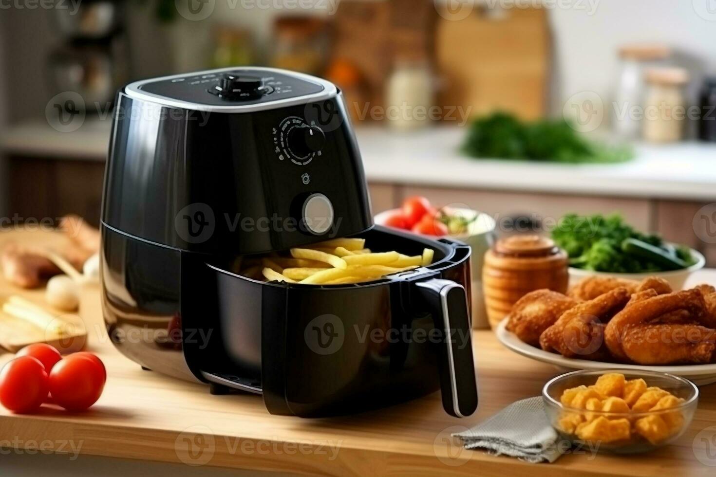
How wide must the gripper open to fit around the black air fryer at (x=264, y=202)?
0.27 m or so.
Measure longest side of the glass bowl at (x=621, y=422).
Roughly 0.12 m.
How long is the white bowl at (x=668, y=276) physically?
Around 0.14 m, longest side.
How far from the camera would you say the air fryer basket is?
1.43 m.
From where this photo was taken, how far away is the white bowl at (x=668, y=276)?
Around 1.74 m.
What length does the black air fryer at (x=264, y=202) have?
It comes to about 0.43 m.
